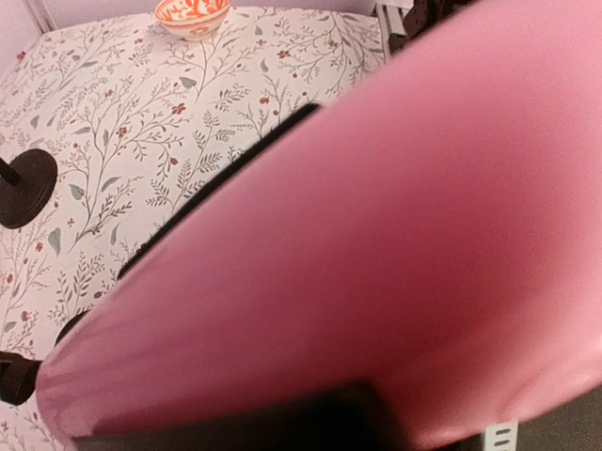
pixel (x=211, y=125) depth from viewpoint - 342 mm
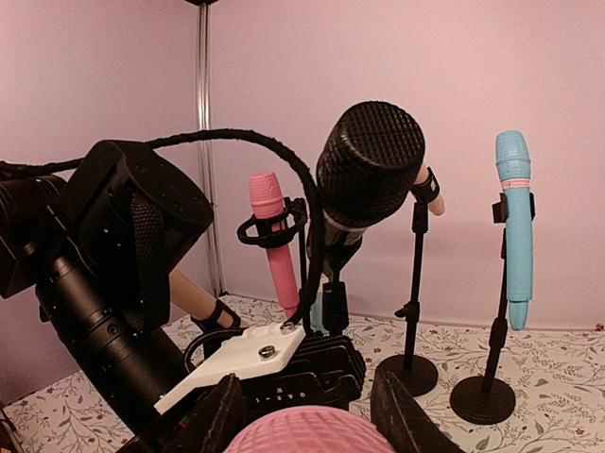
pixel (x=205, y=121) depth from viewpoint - 910 mm
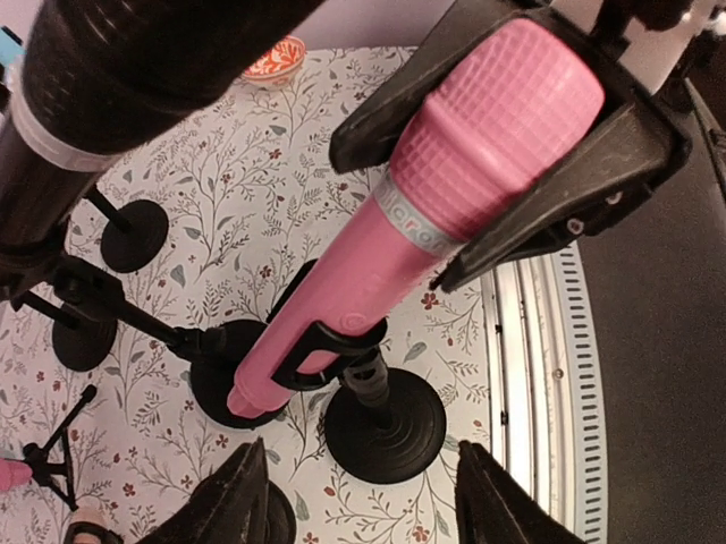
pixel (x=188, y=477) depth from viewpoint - 334 mm
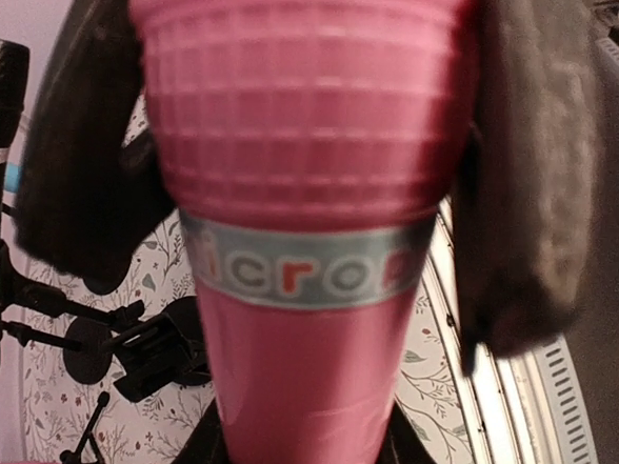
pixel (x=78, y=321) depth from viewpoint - 472 mm
